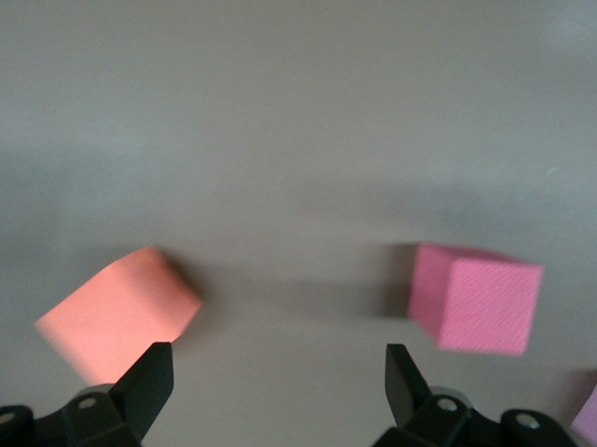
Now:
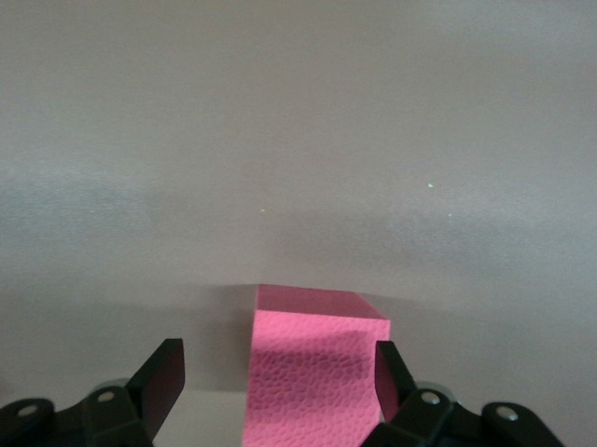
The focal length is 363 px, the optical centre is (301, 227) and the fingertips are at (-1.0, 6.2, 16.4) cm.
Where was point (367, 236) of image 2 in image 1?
[501, 208]
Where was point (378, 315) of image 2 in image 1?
[531, 263]
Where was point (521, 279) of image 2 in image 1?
out of view
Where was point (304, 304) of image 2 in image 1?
[473, 255]
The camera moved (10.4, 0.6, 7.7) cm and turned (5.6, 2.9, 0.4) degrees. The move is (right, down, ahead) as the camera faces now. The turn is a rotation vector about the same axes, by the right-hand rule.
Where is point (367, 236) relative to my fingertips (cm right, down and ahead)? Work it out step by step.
Same point in image 1: (501, 208)
Lens distortion: small
Corrected for the turn = (501, 208) rotated by (-5.6, -2.9, -0.4) degrees = (478, 242)
Parallax in x = 478 - 367 = 111 px
Pixels from centre = 478 - 301 = 177 px
Depth = (focal length * move right - pixels from centre * move ahead) / parallax = (363 * 10.4 - 177 * 7.7) / 111 = (3775.2 - 1362.9) / 111 = 2412.3 / 111 = 21.7 cm
Right of the camera = (x - centre x) * depth / focal length = (367 - 301) * 21.7 / 363 = 3.9 cm
Down from the camera = (y - centre y) * depth / focal length = (236 - 227) * 21.7 / 363 = 0.5 cm
Offset = (right, down, depth) - fingertips = (3.9, 0.5, 21.7) - (-1.0, 6.2, 16.4) = (4.9, -5.7, 5.3) cm
If I closed now, would that point be between the fingertips? no
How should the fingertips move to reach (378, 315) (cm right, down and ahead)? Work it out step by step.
Same point in image 1: (531, 263)
Lens distortion: small
Corrected for the turn = (531, 263) rotated by (-5.6, -2.9, -0.4) degrees = (509, 296)
Parallax in x = 509 - 378 = 131 px
Pixels from centre = 509 - 301 = 208 px
Depth = (focal length * move right - pixels from centre * move ahead) / parallax = (363 * 10.4 - 208 * 7.7) / 131 = (3775.2 - 1601.6) / 131 = 2173.6 / 131 = 16.6 cm
Right of the camera = (x - centre x) * depth / focal length = (378 - 301) * 16.6 / 363 = 3.5 cm
Down from the camera = (y - centre y) * depth / focal length = (315 - 227) * 16.6 / 363 = 4.0 cm
Offset = (right, down, depth) - fingertips = (3.5, 4.0, 16.6) - (-1.0, 6.2, 16.4) = (4.5, -2.2, 0.2) cm
If I closed now, would that point be between the fingertips? no
